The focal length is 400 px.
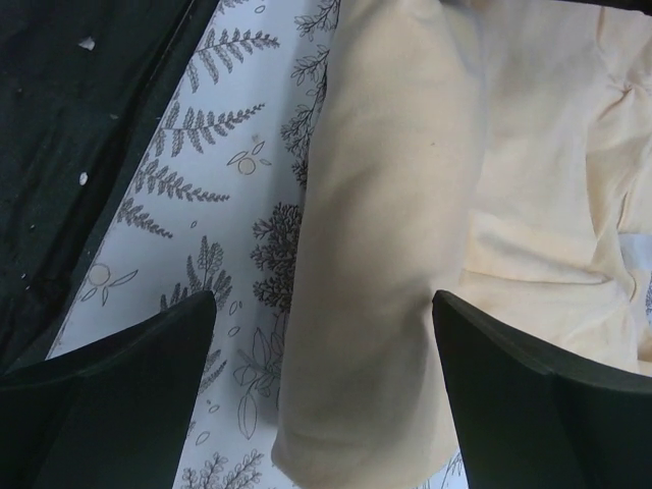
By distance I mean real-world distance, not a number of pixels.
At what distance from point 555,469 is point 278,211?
137 millimetres

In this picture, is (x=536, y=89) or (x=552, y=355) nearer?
(x=552, y=355)

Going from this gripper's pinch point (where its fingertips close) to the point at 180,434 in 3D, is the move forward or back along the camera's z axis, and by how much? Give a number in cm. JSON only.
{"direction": "back", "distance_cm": 3.4}

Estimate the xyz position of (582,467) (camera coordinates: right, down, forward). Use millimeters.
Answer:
(42, 36, 65)

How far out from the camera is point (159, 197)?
0.161 meters

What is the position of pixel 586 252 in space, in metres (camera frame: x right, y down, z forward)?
(0.156, 0.002, 0.238)

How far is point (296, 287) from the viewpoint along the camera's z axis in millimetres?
154

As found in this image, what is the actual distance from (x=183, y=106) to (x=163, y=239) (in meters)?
0.055

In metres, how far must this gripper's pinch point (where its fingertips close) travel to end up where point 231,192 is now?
0.062

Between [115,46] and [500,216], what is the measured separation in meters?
0.198

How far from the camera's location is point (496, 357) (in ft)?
0.306

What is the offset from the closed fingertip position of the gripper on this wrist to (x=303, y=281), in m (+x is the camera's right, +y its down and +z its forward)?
(-0.007, -0.007, 0.002)

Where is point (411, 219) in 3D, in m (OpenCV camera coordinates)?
(0.029, -0.010, 0.137)

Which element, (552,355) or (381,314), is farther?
(381,314)

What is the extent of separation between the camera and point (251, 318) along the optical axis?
17.7 cm

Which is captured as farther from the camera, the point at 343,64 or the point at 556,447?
the point at 343,64

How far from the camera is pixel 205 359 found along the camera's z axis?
13.8 cm

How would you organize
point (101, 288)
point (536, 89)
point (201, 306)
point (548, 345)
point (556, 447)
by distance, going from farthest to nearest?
point (536, 89), point (101, 288), point (201, 306), point (548, 345), point (556, 447)

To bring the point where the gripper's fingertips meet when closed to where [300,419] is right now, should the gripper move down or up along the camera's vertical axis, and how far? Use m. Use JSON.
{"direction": "down", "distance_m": 0.044}

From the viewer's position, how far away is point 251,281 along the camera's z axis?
0.176m

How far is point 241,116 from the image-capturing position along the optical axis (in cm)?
17.1

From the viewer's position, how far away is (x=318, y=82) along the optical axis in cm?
18.3

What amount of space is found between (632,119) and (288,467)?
28.1cm

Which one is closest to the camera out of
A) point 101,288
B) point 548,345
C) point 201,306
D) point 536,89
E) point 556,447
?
point 556,447

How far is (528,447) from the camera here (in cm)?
7.9

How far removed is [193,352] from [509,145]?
0.190m

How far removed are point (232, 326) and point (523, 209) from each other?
16.7cm
